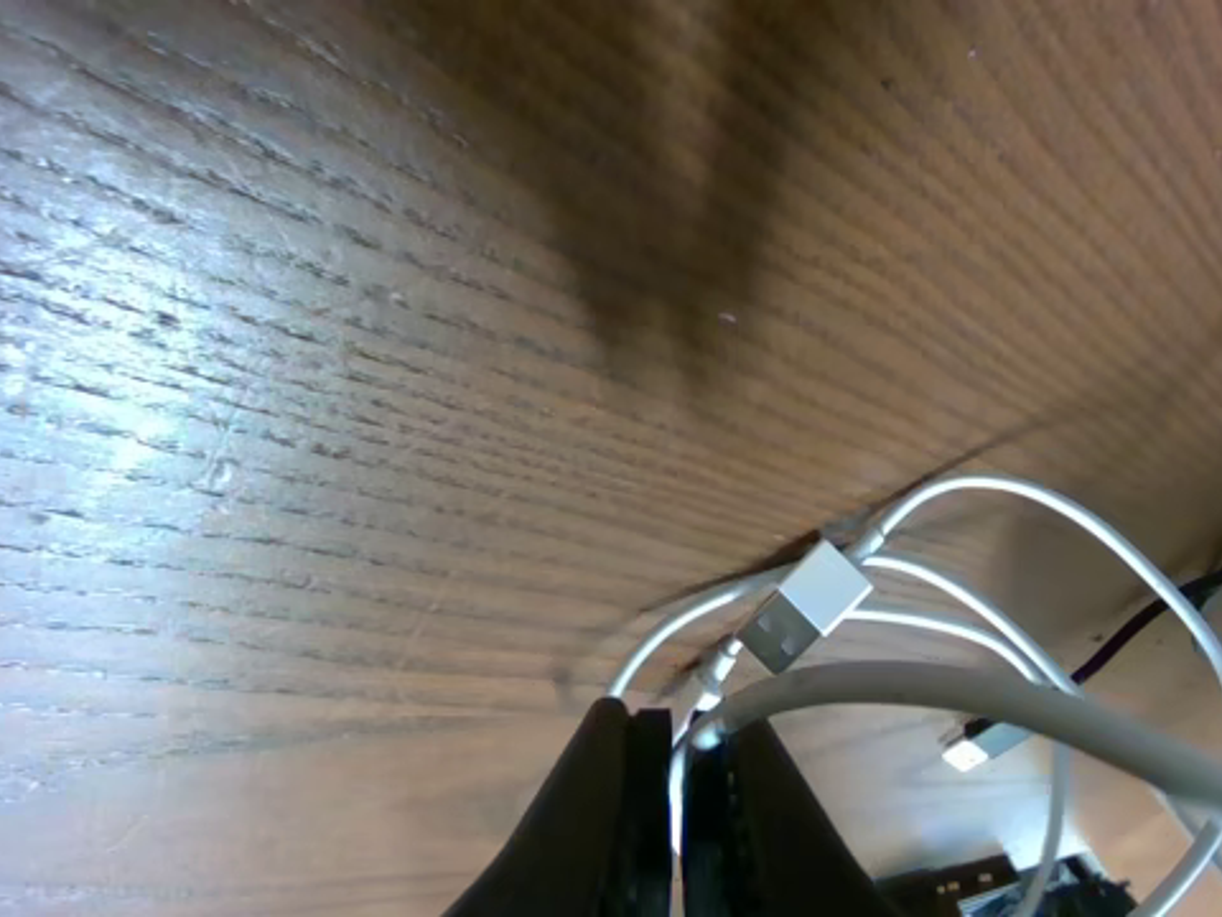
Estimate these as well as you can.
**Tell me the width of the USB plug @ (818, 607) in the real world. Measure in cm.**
1.3 cm

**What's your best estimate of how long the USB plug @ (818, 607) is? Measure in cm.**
2.6 cm

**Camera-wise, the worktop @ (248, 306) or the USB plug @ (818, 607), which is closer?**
the worktop

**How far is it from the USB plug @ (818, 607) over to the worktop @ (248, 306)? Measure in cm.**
11.0 cm

